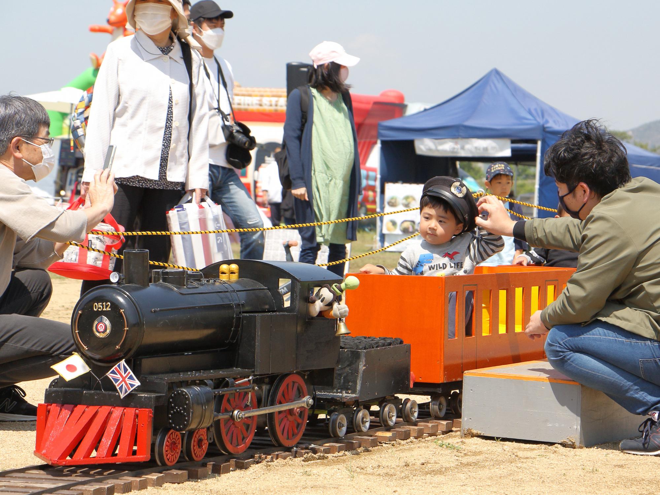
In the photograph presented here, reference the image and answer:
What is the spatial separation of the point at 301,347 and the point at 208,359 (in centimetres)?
72

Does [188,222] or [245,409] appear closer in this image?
[245,409]

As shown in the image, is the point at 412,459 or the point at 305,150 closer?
the point at 412,459

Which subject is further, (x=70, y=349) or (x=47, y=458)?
(x=70, y=349)

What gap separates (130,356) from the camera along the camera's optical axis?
21.9 ft

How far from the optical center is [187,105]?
38.2ft

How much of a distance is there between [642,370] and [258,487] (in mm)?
2393

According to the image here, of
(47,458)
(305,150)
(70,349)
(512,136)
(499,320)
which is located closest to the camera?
(47,458)

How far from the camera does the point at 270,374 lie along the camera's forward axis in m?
7.65

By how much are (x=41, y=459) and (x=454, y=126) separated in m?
25.1

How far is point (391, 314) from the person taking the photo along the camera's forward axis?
31.4ft

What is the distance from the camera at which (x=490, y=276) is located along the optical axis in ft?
32.8

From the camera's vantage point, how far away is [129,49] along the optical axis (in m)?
11.2

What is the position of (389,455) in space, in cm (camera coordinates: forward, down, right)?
(791, 99, 28)

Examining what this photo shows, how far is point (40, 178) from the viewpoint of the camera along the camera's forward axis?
8.09 meters

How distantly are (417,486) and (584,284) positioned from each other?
5.61ft

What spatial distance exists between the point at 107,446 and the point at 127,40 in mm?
5216

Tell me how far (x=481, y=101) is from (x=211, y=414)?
1012 inches

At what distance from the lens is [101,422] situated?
6.73m

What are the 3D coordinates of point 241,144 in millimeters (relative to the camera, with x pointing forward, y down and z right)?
(13344, -826, -707)

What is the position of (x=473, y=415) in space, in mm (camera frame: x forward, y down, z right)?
(8930, 898, 764)

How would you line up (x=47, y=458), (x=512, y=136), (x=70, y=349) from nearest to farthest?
1. (x=47, y=458)
2. (x=70, y=349)
3. (x=512, y=136)

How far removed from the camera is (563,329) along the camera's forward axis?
851 centimetres
